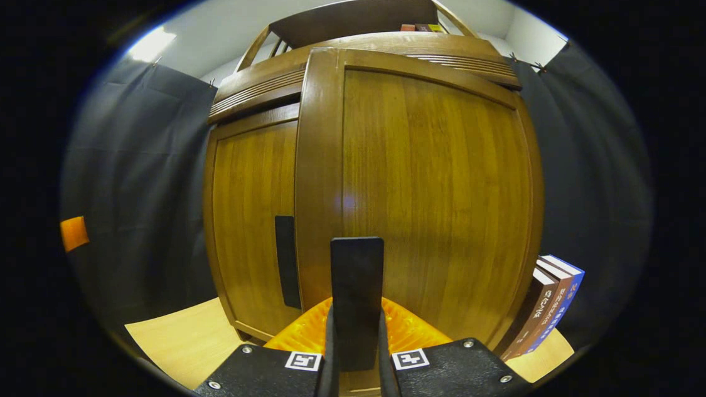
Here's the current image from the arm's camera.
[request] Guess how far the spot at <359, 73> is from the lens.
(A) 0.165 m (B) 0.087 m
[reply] A
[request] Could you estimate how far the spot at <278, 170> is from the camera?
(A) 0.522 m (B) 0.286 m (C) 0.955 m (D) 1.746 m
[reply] B
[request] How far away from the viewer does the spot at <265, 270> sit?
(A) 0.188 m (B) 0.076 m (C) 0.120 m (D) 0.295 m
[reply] D
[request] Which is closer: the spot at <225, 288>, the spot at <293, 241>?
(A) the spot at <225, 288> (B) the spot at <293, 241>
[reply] B
